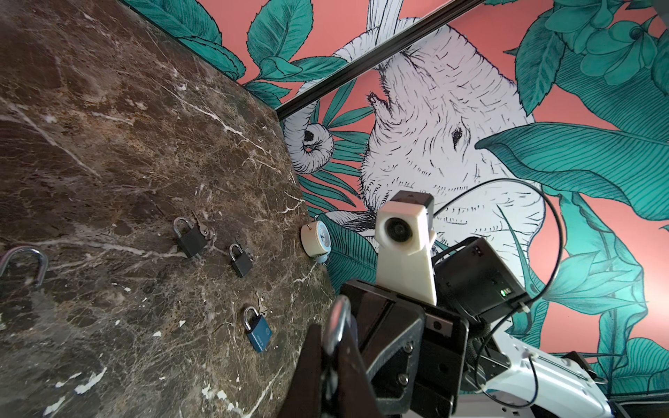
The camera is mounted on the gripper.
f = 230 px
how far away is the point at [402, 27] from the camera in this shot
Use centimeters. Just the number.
69.0
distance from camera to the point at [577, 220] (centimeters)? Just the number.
57.0
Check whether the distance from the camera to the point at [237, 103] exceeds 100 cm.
No.
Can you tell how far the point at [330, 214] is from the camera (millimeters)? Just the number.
789
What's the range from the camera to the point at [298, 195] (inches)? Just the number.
27.7
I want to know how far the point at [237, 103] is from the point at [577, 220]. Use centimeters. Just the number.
86.5
